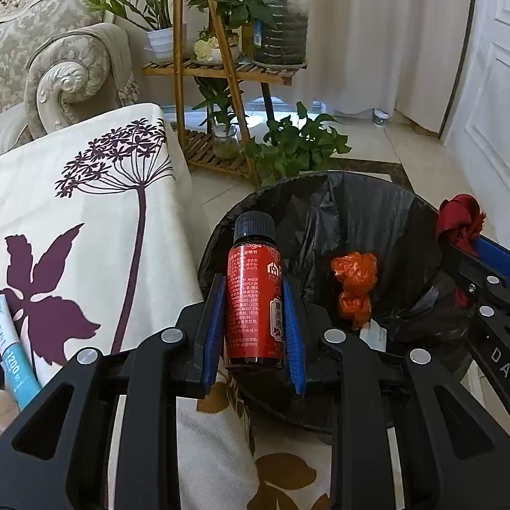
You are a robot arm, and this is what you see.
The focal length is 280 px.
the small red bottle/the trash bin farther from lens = trash bin
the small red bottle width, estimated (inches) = 0.9
